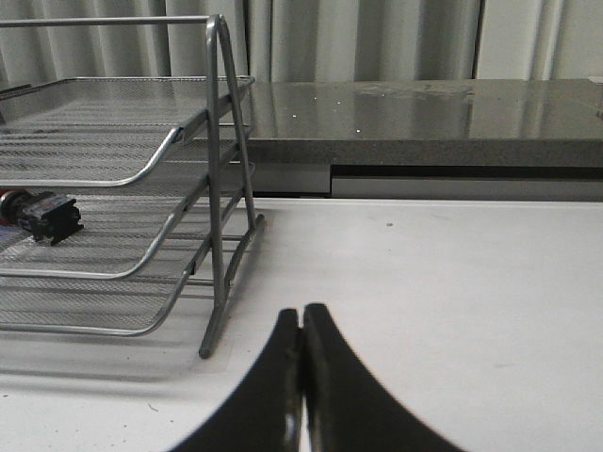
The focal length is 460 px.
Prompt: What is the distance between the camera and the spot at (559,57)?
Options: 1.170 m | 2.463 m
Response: 1.170 m

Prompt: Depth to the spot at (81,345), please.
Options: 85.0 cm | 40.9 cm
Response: 40.9 cm

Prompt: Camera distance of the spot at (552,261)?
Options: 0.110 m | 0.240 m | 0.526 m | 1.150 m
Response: 0.526 m

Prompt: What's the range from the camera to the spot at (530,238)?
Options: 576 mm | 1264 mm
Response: 576 mm

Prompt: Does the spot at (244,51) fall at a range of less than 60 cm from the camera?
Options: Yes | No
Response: No

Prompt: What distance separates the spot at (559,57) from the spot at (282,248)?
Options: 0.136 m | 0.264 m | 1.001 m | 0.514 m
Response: 1.001 m

